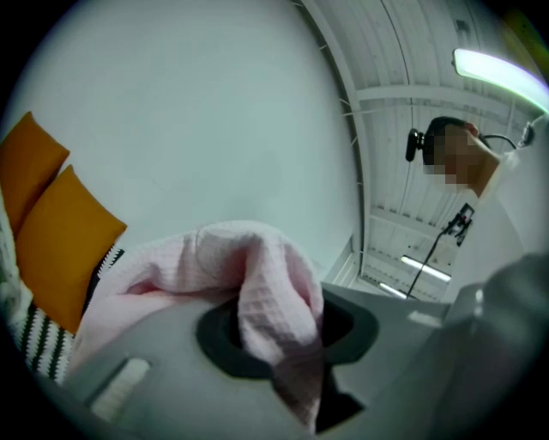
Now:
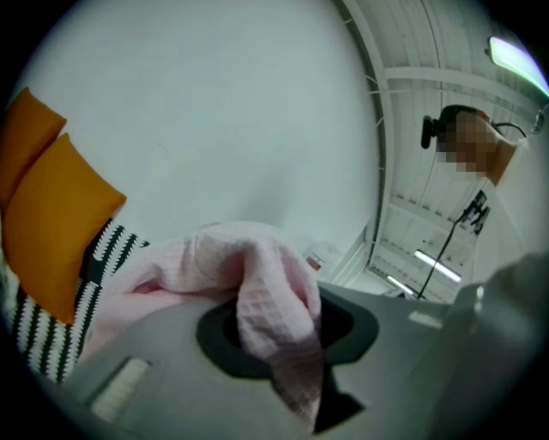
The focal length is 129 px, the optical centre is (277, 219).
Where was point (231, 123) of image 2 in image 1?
[212, 161]
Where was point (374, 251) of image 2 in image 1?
[363, 260]
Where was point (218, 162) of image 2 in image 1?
[203, 195]
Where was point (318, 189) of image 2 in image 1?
[295, 210]
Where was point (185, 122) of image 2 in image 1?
[174, 162]
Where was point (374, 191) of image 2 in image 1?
[354, 204]
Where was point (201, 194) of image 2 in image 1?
[189, 222]
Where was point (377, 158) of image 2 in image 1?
[353, 174]
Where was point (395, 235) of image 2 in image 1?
[380, 244]
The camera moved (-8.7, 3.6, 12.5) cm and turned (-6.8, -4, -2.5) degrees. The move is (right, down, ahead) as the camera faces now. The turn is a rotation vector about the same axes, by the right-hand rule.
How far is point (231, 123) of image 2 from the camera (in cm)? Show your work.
Same point in image 1: (212, 161)
Lens distortion: too large to triangulate
Depth by eye ≈ 51.8 cm
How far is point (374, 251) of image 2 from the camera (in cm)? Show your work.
Same point in image 1: (363, 260)
Lens distortion: too large to triangulate
Depth by eye ≈ 387.5 cm
